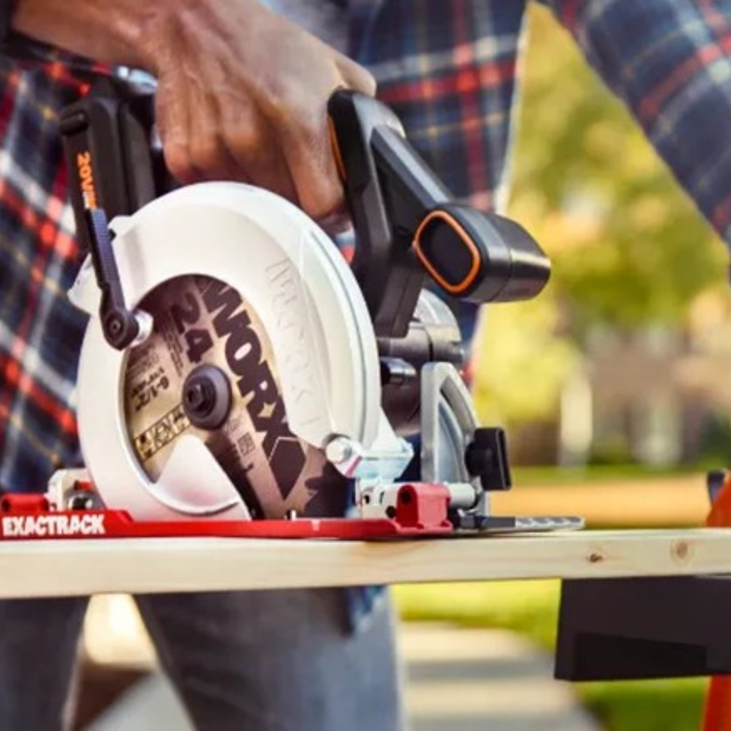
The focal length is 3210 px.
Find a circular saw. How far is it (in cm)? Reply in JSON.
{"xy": [276, 346], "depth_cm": 182.4}
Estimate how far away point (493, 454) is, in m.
1.854
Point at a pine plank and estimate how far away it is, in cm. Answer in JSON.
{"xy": [336, 558], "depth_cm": 172.3}
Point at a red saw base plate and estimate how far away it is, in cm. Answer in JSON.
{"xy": [122, 524], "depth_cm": 182.1}
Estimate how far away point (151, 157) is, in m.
1.977
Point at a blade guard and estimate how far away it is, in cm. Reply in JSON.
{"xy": [282, 306], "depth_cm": 182.4}
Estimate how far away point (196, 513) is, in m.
1.843
